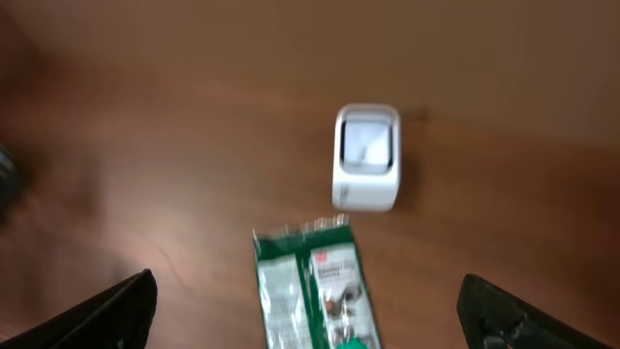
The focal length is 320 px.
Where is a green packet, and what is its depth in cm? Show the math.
Location: (315, 301)
Endpoints: (260, 299), (363, 281)
Apparent span = sqrt((363 - 260)^2 + (299 - 281)^2) = 105 px
Real span ≈ 13.1 cm
Depth = focal length * real span / apparent span = 320 * 13.1 / 105 = 39.9 cm
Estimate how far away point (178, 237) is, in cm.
45.3
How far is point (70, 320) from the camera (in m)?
0.064
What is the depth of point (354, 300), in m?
0.377
